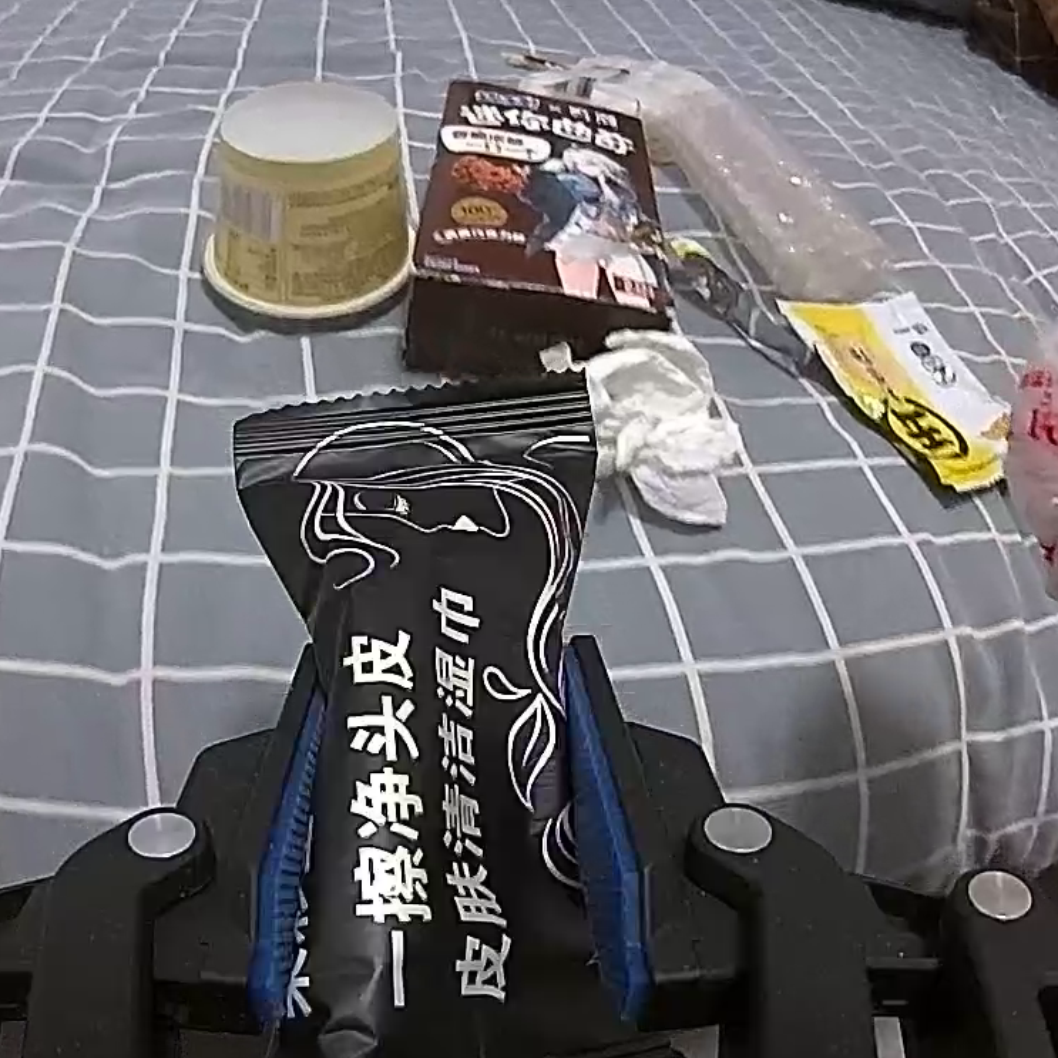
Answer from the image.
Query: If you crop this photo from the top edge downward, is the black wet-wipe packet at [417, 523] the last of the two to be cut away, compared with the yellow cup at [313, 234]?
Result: Yes.
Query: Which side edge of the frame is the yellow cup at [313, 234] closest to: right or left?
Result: Left.
